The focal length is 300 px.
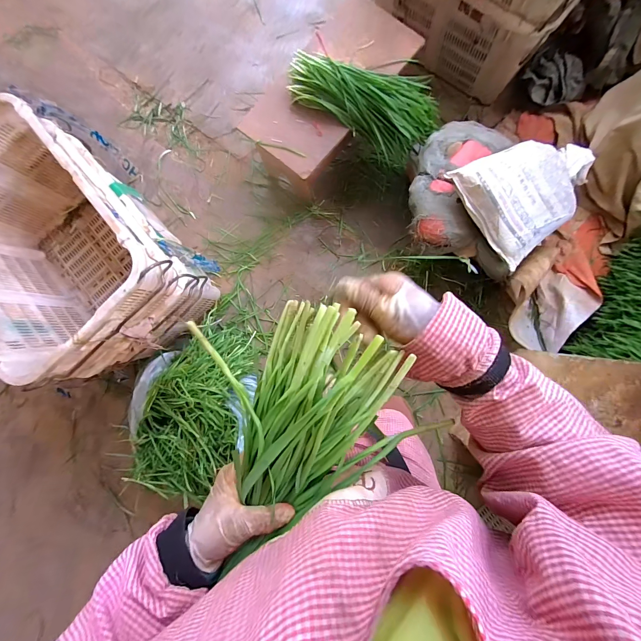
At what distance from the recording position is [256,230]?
4.128 ft

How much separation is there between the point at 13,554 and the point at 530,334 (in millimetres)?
2246

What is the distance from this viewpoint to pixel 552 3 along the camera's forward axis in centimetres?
79.3

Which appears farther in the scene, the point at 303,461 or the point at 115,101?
the point at 115,101

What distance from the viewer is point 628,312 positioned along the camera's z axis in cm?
91.2

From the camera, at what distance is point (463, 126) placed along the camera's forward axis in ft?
3.185

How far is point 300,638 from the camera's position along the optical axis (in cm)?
15.7

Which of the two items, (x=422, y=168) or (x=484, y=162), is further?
(x=422, y=168)

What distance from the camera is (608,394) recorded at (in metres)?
0.653

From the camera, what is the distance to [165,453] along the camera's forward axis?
0.978 m

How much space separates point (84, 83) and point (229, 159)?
770 millimetres

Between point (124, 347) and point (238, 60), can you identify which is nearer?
point (124, 347)

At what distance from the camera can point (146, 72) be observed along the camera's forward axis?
1.342 meters

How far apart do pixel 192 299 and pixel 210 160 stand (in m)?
0.697

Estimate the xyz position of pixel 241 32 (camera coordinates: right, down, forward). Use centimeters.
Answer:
(-34.2, -125.2, 132.5)

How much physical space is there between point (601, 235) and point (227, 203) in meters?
1.443

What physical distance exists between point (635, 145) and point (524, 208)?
17.22 inches

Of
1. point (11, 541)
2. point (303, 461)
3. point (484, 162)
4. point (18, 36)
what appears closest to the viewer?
point (303, 461)

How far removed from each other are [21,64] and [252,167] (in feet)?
4.187

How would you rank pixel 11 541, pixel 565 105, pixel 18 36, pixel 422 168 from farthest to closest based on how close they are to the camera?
pixel 18 36 → pixel 11 541 → pixel 565 105 → pixel 422 168

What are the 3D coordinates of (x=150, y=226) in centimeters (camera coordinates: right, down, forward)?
(-51.4, -28.5, 92.3)

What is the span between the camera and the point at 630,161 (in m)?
0.939

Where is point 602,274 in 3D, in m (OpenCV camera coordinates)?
(1.032, -0.170, 1.113)
